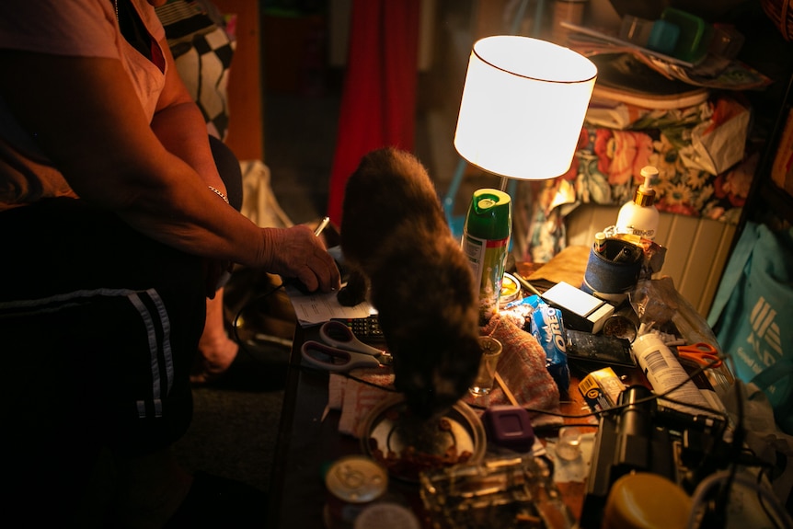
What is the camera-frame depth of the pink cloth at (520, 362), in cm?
107.0
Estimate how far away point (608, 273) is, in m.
1.284
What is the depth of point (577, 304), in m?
1.265
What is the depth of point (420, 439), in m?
0.940
